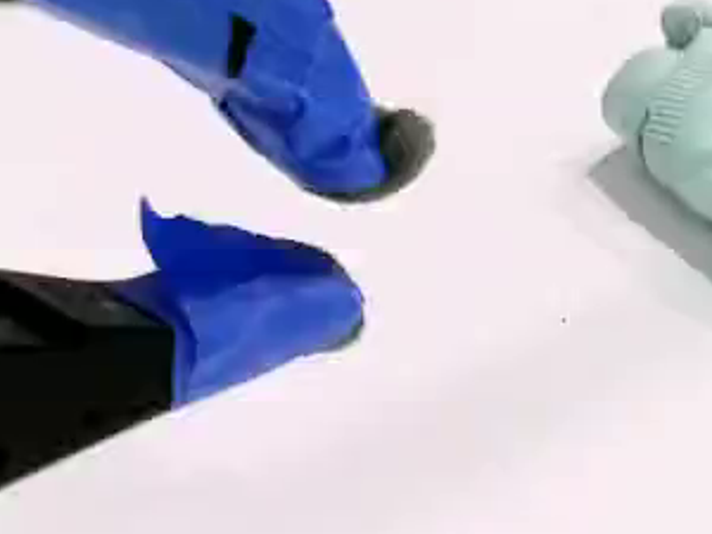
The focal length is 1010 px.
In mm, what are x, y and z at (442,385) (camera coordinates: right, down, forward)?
(17, 26, 197)

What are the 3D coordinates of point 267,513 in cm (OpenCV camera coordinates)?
(-1.5, 4.6, 17.4)

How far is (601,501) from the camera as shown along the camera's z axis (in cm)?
15.8

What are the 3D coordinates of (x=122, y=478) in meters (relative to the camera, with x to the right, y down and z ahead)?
(-0.042, 0.043, 0.191)

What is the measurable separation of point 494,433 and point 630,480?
0.090 ft

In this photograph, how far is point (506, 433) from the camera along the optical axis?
17.9cm

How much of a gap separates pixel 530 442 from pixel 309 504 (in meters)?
0.04

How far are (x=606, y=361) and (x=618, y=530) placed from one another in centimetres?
4.7

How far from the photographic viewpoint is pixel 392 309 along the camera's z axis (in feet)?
0.75

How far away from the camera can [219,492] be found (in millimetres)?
181

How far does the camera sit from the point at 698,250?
8.80 inches

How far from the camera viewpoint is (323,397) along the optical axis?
201mm

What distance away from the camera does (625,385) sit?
184 millimetres

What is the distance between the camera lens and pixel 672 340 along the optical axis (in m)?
0.19

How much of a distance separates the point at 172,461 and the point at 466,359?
60mm

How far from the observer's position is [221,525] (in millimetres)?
174
